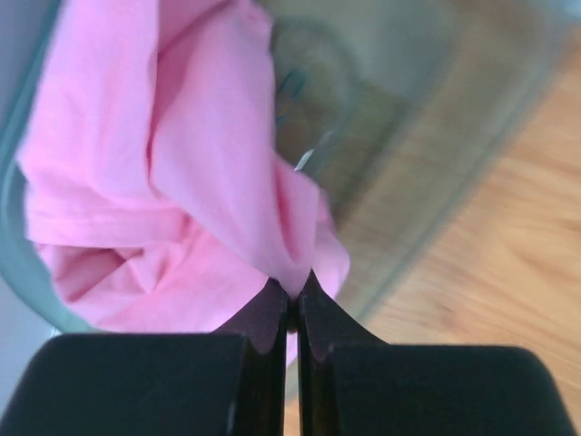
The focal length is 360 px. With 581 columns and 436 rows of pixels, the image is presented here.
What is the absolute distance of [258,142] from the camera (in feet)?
0.504

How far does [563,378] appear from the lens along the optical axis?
30.0cm

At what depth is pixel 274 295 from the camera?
10.3 centimetres

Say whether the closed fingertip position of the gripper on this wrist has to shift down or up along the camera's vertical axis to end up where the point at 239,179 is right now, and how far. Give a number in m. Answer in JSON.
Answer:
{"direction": "up", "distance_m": 0.038}

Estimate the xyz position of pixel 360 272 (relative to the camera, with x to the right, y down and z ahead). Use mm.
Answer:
(54, 44, 296)

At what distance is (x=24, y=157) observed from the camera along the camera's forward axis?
0.634 feet

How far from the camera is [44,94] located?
185 mm

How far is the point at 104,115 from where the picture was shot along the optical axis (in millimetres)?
180

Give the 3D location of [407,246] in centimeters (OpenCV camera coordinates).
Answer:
(9.0, 2.1, 28.8)

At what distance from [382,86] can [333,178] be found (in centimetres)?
7.7

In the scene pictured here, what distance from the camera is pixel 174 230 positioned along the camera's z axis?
19.9 centimetres

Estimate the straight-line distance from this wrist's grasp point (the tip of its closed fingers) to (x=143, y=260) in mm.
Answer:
101

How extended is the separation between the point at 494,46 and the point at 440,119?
6.1 centimetres

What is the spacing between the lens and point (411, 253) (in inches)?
11.38

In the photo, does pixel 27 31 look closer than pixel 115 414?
No

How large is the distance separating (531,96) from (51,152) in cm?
31.8

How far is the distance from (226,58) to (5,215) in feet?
0.594

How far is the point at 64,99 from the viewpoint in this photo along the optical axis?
18.4cm

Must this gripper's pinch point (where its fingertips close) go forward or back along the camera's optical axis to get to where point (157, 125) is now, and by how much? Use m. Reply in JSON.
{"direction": "forward", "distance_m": 0.026}

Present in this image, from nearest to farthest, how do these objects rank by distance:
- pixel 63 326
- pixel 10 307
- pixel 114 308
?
pixel 114 308 < pixel 63 326 < pixel 10 307

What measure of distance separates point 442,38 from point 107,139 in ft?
0.765

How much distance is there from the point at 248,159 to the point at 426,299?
0.215 meters

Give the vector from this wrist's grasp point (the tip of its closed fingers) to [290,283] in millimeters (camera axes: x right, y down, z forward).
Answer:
(-1, 0, -35)

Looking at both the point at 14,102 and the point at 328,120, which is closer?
the point at 14,102

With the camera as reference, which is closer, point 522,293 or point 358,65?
point 358,65

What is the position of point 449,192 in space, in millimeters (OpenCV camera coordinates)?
(120, -22, 277)

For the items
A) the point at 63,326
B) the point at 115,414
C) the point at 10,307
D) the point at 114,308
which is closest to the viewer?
the point at 115,414
